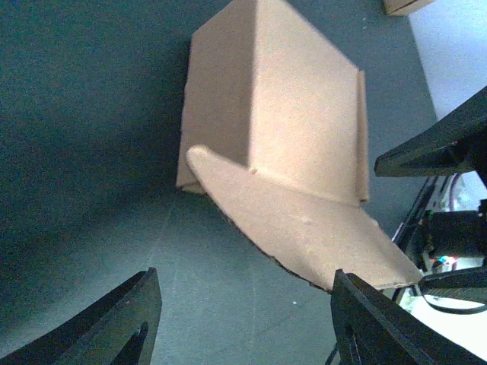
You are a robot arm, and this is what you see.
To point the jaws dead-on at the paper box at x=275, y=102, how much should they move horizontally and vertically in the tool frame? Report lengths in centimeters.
It's 1.3cm to the right and 4.5cm up.
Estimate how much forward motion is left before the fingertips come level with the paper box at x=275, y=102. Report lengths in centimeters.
7.1cm along the approach axis.
